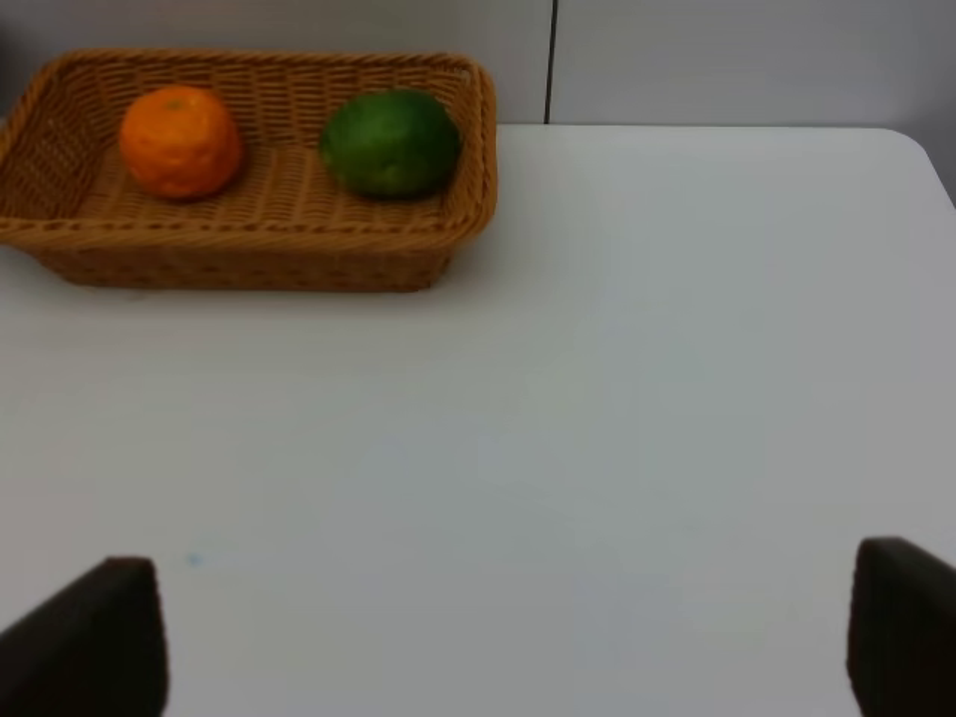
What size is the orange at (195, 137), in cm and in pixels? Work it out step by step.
Actual size ~ 7.0 cm
Opposite edges: (126, 161), (235, 125)
Size in pixels = sqrt((235 - 126)**2 + (161 - 125)**2) = 115 px
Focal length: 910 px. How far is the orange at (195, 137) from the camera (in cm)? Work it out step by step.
Depth = focal length * actual size / size in pixels = 910 * 7.0 / 115 = 55.4 cm
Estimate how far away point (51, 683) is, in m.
0.09
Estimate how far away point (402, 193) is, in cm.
58.1
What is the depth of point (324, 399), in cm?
48.8
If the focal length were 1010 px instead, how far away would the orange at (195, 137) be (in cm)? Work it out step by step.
Depth = focal length * actual size / size in pixels = 1010 * 7.0 / 115 = 61.5 cm
